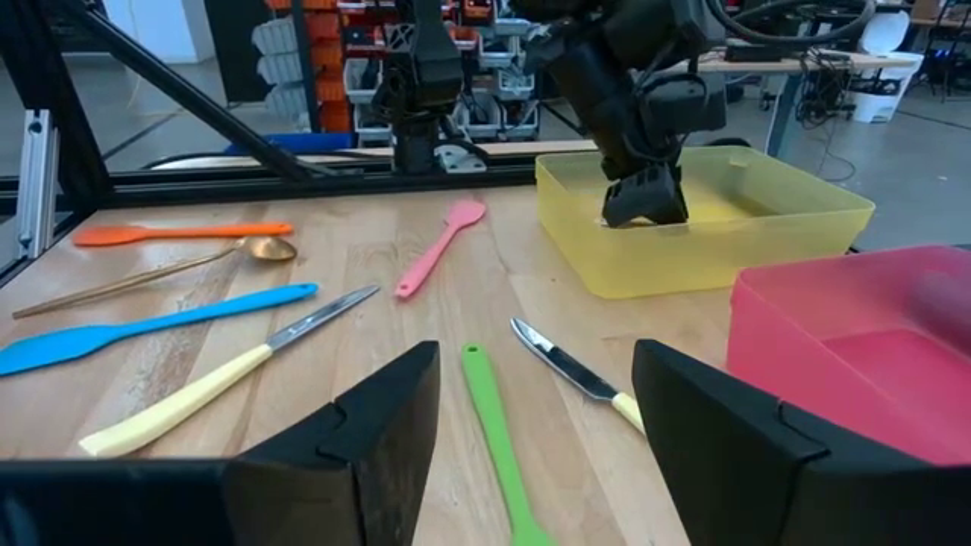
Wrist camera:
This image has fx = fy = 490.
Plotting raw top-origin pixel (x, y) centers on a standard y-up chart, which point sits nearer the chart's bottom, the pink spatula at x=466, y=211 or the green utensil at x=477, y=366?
The pink spatula.
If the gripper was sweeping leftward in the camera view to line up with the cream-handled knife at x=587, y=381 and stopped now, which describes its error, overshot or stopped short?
Overshot.
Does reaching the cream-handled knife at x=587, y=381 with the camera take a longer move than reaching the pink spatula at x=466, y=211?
No.
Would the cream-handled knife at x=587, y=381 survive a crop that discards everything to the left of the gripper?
Yes.
